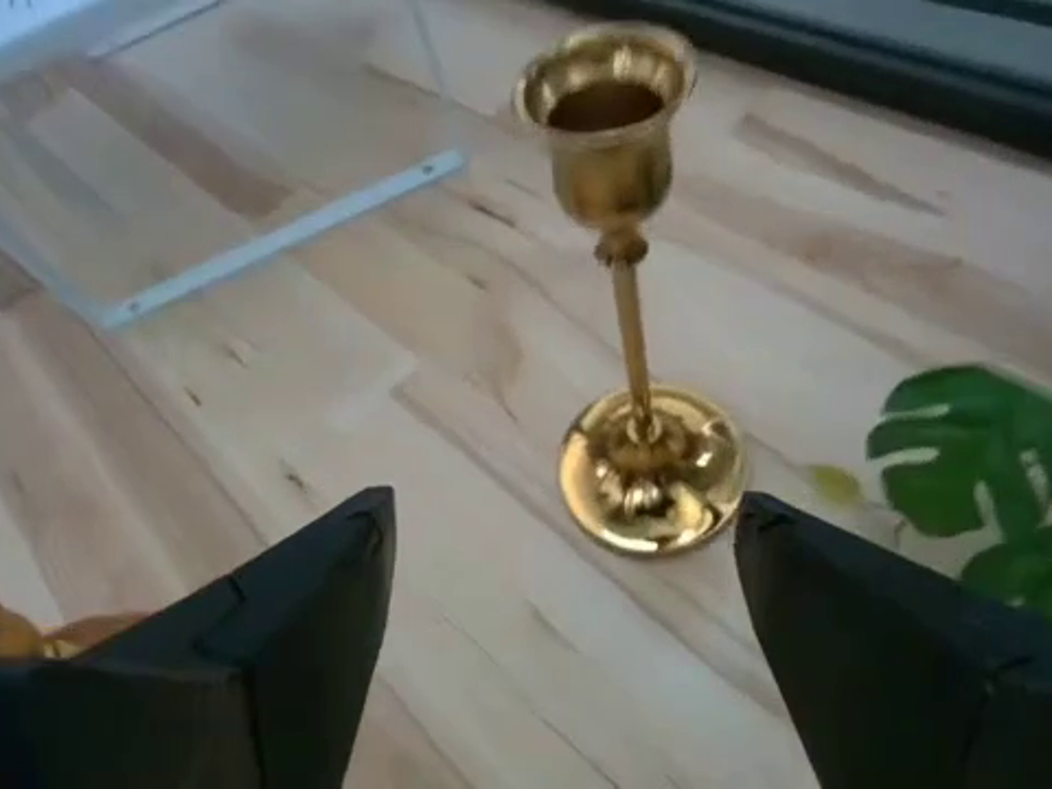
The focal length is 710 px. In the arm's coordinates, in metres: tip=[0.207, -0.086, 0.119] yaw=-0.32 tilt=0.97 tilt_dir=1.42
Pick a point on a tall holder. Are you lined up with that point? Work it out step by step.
Tall holder: at (654, 467)
Where the gripper would land if lowered straight down: (642, 702)
Gap right in the image: about 0.013 m
Gap up in the image: about 0.075 m
Image right, in the arm's axes = (cos(yaw), sin(yaw)) = (cos(-0.32), sin(-0.32)) = (0.949, -0.315)
Image up, in the arm's axes = (-sin(yaw), cos(yaw)) = (0.315, 0.949)
Move = gap right * image right + gap up * image up = 0.013 * (0.949, -0.315) + 0.075 * (0.315, 0.949) = (0.036, 0.067) m
Goal = tip + move = (0.207, -0.086) + (0.036, 0.067) = (0.243, -0.019) m
Length of the move = sqrt(0.036^2 + 0.067^2) = 0.076 m
Lined up (within 0.02 m)? 0.076 >= 0.02, so no
